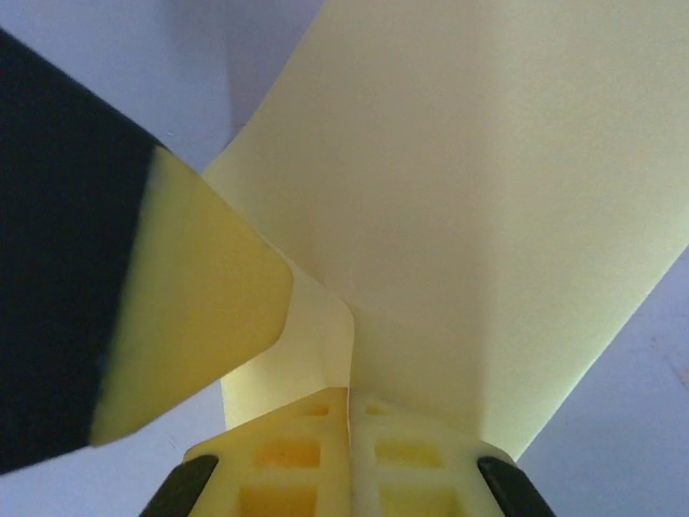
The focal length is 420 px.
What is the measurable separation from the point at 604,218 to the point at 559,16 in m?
0.04

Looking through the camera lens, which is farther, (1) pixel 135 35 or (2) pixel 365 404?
(1) pixel 135 35

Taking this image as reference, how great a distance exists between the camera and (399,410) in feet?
0.26

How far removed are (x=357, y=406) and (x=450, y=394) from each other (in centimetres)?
2.2

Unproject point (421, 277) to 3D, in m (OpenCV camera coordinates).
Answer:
(0.018, 0.004, 0.094)

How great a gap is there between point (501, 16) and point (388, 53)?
0.086ft

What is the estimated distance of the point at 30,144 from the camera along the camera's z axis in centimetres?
4.3

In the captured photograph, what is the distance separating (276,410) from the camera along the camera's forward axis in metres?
0.08

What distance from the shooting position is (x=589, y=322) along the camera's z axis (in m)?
0.08

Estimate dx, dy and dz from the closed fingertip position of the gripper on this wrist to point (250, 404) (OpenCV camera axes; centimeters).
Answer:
(-2.5, 0.3, 1.3)

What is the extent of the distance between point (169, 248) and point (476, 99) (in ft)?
0.24

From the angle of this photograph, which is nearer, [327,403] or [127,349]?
[127,349]

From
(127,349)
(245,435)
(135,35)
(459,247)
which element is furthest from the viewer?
(135,35)

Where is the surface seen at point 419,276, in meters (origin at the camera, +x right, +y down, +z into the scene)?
(0.017, 0.004, 0.094)

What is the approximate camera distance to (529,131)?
89 millimetres

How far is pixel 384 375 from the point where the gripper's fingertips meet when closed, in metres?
0.01

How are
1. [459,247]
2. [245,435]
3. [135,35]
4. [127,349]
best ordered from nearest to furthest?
[127,349], [245,435], [459,247], [135,35]

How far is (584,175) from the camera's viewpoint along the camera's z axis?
0.276 feet

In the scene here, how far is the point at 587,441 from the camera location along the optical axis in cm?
8.0

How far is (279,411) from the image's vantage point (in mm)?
79

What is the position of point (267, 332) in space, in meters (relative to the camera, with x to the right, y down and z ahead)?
(-0.014, 0.014, 0.078)

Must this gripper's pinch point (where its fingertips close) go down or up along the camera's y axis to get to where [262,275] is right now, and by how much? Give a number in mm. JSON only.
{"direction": "up", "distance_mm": 31}

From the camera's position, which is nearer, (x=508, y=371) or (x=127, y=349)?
(x=127, y=349)

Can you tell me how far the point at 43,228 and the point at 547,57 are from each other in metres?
0.10

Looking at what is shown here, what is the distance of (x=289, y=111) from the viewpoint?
0.11 m

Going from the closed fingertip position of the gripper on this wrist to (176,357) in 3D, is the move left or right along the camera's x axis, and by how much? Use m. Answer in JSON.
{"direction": "left", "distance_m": 0.023}
